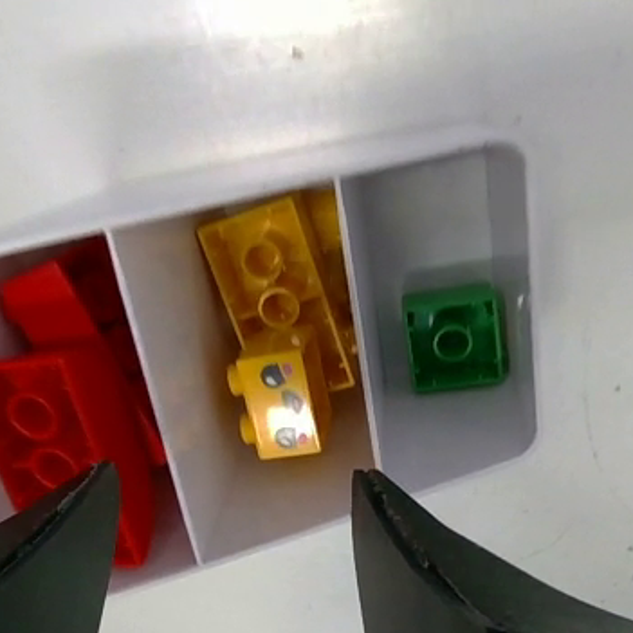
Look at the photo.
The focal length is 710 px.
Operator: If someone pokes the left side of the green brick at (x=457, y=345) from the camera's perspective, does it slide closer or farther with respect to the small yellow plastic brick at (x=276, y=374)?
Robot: Farther
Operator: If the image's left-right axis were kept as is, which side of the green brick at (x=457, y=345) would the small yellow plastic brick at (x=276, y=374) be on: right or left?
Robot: Left
